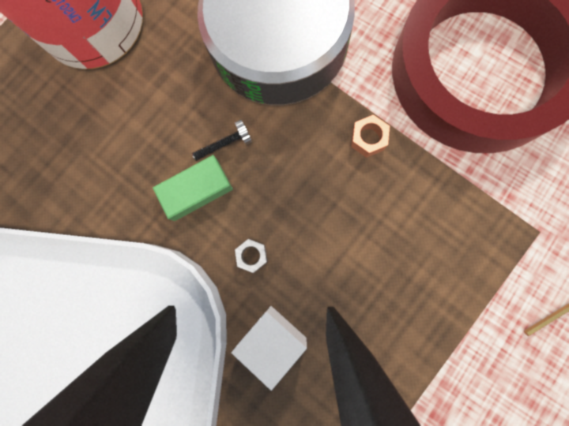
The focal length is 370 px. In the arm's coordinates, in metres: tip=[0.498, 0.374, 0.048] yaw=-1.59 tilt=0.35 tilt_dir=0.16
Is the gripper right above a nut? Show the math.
Nut: pixel (243, 249)
Spot straight below the gripper: (267, 303)
Offset right in the image ≈ -0.014 m
Offset up in the image ≈ 0.030 m
Image right, in the arm's axes = (cos(yaw), sin(yaw)) = (cos(-1.59), sin(-1.59)) = (-0.019, -1.000)
Image up, in the arm's axes = (-sin(yaw), cos(yaw)) = (1.000, -0.019)
Move = offset right × image right + offset up × image up = -0.014 × (-0.019, -1.000) + 0.030 × (1.000, -0.019) = (0.030, 0.013) m
Target = tip + move = (0.498, 0.374) + (0.030, 0.013) = (0.528, 0.387) m
Length of the move = √(0.030² + 0.013²) = 0.033 m
Lined up (within 0.02 m)? 0.033 ≥ 0.02, so no
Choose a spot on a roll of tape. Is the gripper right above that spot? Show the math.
Roll of tape: pixel (466, 120)
Spot straight below the gripper: (267, 303)
Offset right in the image ≈ 0.104 m
Offset up in the image ≈ 0.098 m
Image right, in the arm's axes = (cos(yaw), sin(yaw)) = (cos(-1.59), sin(-1.59)) = (-0.019, -1.000)
Image up, in the arm's axes = (-sin(yaw), cos(yaw)) = (1.000, -0.019)
Move = offset right × image right + offset up × image up = 0.104 × (-0.019, -1.000) + 0.098 × (1.000, -0.019) = (0.096, -0.106) m
Target = tip + move = (0.498, 0.374) + (0.096, -0.106) = (0.594, 0.268) m
Length of the move = √(0.096² + (-0.106)²) = 0.143 m
Lined up (within 0.02 m)? 0.143 ≥ 0.02, so no
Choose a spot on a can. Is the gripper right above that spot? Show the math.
Can: pixel (276, 45)
Spot straight below the gripper: (267, 303)
Offset right in the image ≈ 0.005 m
Offset up in the image ≈ 0.135 m
Image right, in the arm's axes = (cos(yaw), sin(yaw)) = (cos(-1.59), sin(-1.59)) = (-0.019, -1.000)
Image up, in the arm's axes = (-sin(yaw), cos(yaw)) = (1.000, -0.019)
Move = offset right × image right + offset up × image up = 0.005 × (-0.019, -1.000) + 0.135 × (1.000, -0.019) = (0.135, -0.008) m
Target = tip + move = (0.498, 0.374) + (0.135, -0.008) = (0.633, 0.366) m
Length of the move = √(0.135² + (-0.008)²) = 0.135 m
Lined up (within 0.02 m)? 0.135 ≥ 0.02, so no
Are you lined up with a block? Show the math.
Block: pixel (270, 348)
Spot straight below the gripper: (267, 303)
Offset right in the image ≈ 0.004 m
Offset up in the image ≈ -0.018 m
Image right, in the arm's axes = (cos(yaw), sin(yaw)) = (cos(-1.59), sin(-1.59)) = (-0.019, -1.000)
Image up, in the arm's axes = (-sin(yaw), cos(yaw)) = (1.000, -0.019)
Move = offset right × image right + offset up × image up = 0.004 × (-0.019, -1.000) + (-0.018) × (1.000, -0.019) = (-0.018, -0.004) m
Target = tip + move = (0.498, 0.374) + (-0.018, -0.004) = (0.480, 0.370) m
Length of the move = √((-0.018)² + (-0.004)²) = 0.018 m
Lined up (within 0.02 m)? 0.018 < 0.02, so yes
